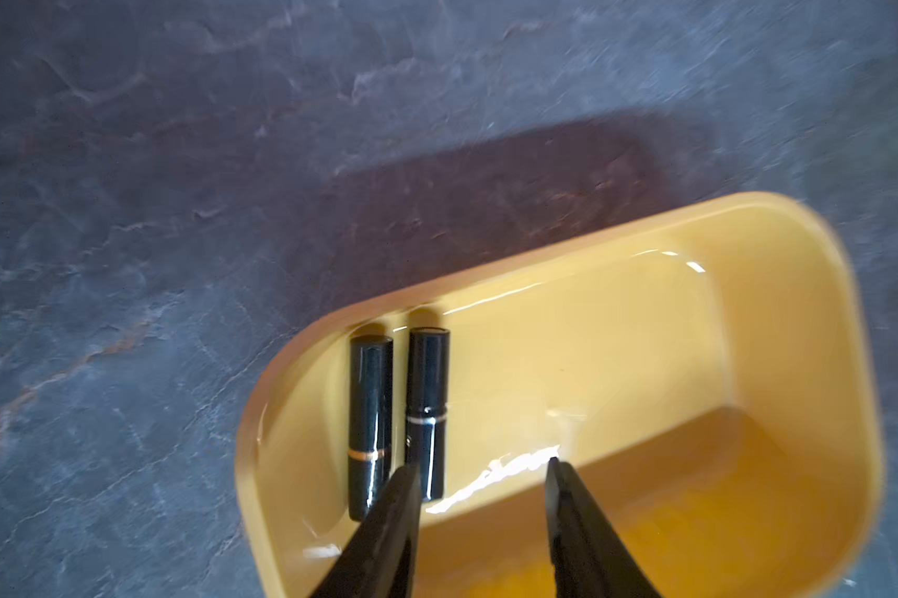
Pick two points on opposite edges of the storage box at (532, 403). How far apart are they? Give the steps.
Real size ≈ 24.7 cm
Endpoints: (243, 415), (873, 390)
Apparent size = √((873 − 243)² + (415 − 390)²) = 630 px
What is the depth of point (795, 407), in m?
0.179
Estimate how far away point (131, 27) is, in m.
0.161
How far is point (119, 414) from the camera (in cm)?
16.4
